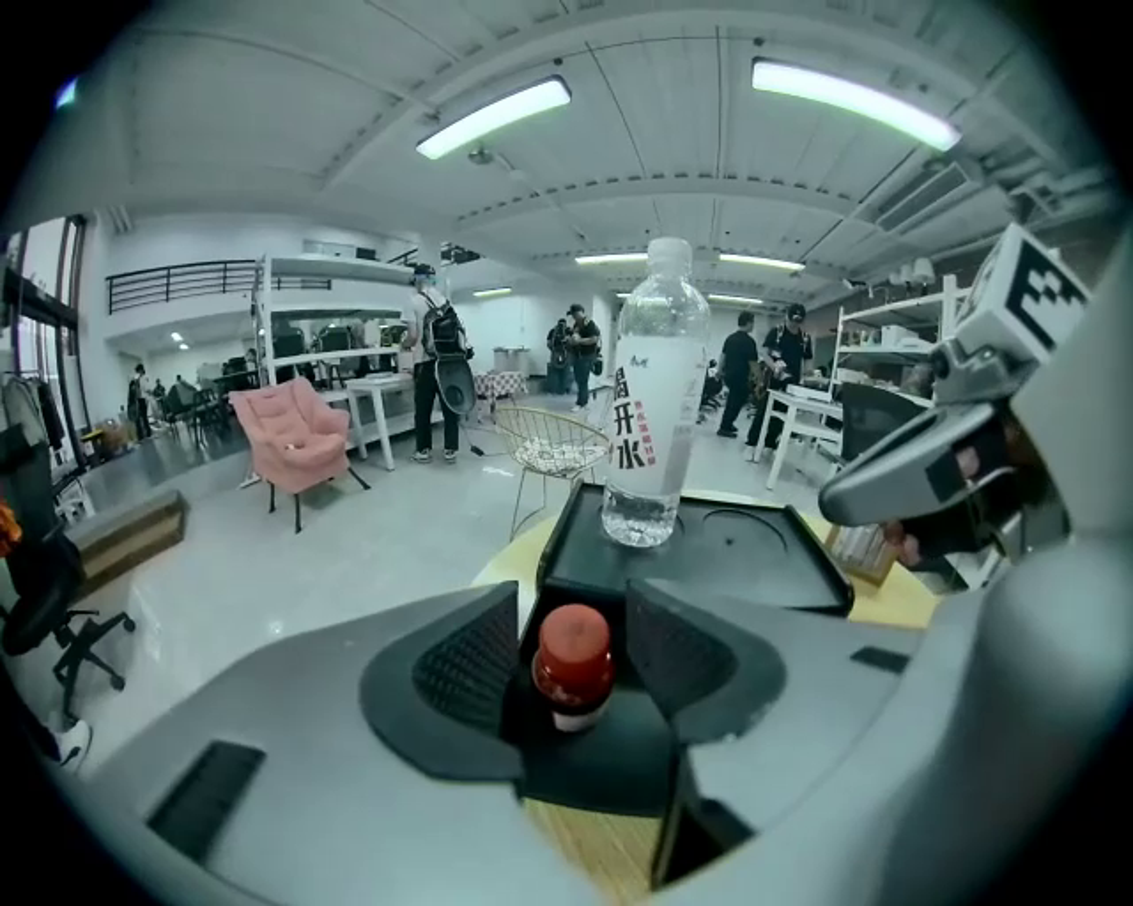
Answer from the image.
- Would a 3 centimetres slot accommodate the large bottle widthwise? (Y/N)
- N
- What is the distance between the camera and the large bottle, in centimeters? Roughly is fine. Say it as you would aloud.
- fifteen centimetres
